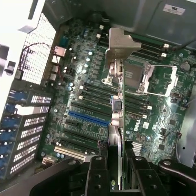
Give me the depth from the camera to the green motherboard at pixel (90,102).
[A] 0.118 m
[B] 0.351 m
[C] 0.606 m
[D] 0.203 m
[B] 0.351 m
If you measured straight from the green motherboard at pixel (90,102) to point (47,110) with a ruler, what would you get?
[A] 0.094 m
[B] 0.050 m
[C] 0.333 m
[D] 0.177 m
[A] 0.094 m
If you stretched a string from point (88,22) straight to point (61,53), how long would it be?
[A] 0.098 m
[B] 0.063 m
[A] 0.098 m
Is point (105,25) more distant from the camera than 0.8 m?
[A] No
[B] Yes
[A] No
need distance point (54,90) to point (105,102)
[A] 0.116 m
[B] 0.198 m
[A] 0.116 m
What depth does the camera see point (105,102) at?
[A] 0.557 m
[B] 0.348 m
[B] 0.348 m
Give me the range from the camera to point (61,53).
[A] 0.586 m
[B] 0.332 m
[B] 0.332 m
